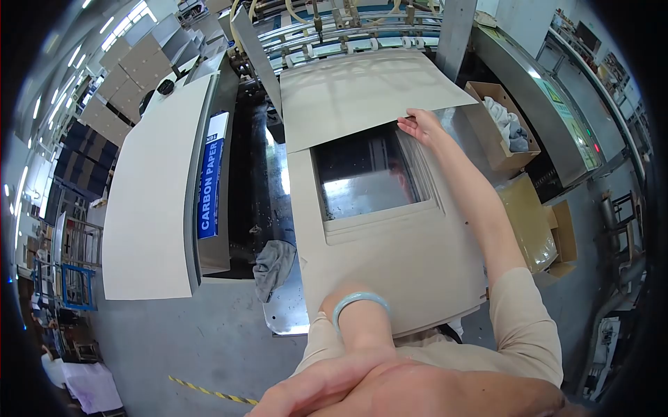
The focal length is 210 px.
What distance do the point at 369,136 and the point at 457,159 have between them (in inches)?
14.43

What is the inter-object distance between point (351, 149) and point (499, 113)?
469mm

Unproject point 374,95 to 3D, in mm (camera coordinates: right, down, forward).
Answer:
(109, -299, 484)

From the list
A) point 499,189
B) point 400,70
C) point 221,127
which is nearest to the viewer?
point 221,127

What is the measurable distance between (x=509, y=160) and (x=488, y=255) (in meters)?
0.38

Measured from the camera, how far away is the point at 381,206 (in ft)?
2.08

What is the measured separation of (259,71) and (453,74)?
1.828ft

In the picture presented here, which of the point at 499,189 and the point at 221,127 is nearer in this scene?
the point at 221,127

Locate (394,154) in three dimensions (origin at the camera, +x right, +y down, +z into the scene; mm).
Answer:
(194, -179, 634)

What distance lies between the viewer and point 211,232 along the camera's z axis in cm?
27.8

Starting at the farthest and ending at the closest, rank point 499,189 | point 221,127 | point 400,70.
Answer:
point 400,70 > point 499,189 > point 221,127

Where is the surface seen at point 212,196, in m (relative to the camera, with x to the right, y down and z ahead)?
(-0.187, -0.024, 0.298)

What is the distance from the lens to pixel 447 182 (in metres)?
0.38

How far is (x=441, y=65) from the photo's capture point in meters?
0.51

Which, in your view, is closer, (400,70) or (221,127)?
(221,127)

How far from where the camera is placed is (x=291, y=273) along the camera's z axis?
49.9 cm

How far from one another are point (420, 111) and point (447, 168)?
0.14 m

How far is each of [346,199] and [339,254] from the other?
0.18 metres

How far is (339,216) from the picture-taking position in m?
0.52

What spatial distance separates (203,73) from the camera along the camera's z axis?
1.527 feet

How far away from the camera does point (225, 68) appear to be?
1.665 feet

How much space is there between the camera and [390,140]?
2.142 feet
